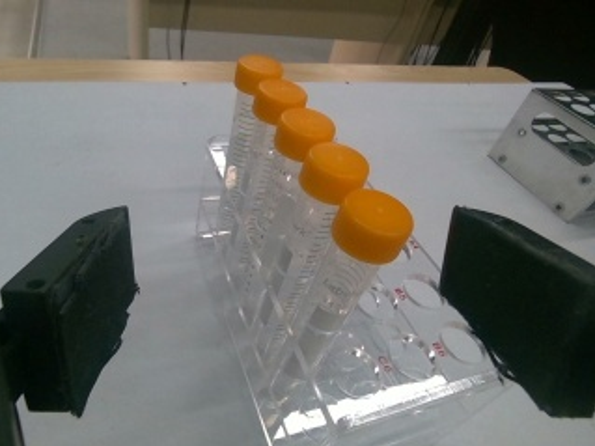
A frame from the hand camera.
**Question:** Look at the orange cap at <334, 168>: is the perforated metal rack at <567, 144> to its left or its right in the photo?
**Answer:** right

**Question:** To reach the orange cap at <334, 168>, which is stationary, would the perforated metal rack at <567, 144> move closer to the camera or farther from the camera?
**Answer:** closer

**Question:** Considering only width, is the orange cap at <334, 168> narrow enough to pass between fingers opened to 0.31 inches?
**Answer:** no

